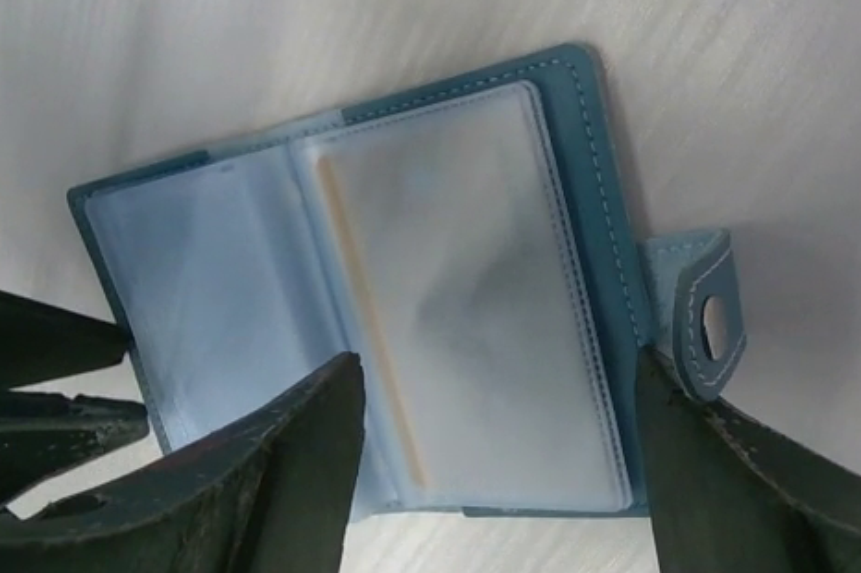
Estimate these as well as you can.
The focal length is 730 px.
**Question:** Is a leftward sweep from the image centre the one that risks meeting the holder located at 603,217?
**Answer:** No

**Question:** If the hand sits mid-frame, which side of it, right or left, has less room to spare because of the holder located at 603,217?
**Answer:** Right

